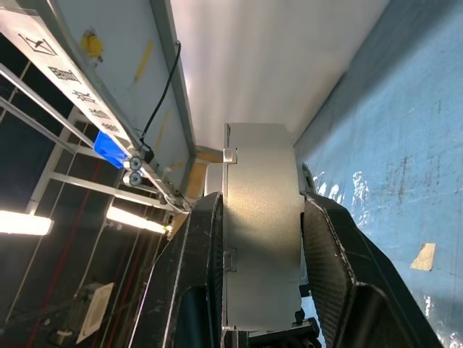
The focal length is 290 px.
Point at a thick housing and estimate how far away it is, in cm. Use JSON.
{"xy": [261, 210], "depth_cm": 9.1}
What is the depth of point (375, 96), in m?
0.501
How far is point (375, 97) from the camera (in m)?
0.495
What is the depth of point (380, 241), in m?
0.342
